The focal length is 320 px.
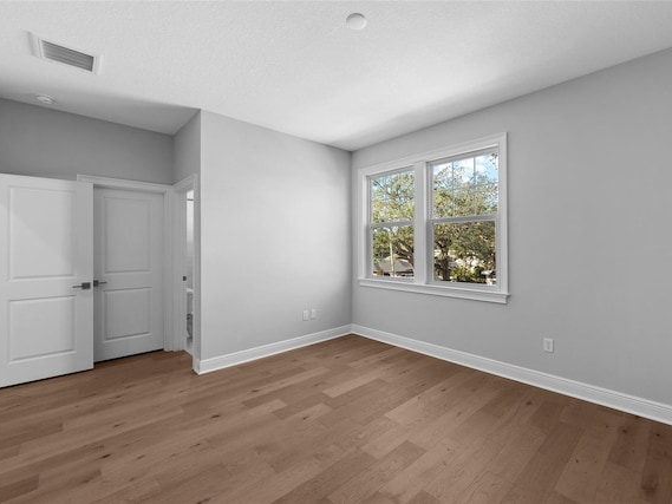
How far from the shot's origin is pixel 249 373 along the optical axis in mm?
3363

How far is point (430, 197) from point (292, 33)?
2.38 m

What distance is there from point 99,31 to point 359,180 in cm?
318

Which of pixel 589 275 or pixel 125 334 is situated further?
pixel 125 334

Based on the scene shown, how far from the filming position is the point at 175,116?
11.9ft

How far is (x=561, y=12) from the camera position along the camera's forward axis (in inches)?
75.2

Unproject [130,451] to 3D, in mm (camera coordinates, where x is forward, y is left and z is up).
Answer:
(2110, 1295, -1263)

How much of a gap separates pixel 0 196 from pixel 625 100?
213 inches

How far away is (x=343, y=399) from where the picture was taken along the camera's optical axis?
274 centimetres

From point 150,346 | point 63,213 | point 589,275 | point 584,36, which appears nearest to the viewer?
point 584,36

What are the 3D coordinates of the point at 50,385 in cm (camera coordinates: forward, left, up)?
(317, 268, -125)

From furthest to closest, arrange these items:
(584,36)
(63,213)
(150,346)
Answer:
(150,346) > (63,213) > (584,36)

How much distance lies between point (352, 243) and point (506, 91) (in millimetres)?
2712

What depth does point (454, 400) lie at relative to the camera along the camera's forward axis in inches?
105

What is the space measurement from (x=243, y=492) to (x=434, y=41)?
301 cm

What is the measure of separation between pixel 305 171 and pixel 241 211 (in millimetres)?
1085

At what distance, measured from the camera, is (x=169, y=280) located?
4216 mm

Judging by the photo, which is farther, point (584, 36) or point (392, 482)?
point (584, 36)

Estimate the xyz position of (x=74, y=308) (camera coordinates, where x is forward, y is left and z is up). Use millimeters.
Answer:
(3467, 2683, -584)

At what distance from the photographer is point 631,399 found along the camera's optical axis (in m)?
2.37

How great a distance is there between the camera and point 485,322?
3.24 m

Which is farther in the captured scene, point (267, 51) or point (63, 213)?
point (63, 213)

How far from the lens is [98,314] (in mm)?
3814
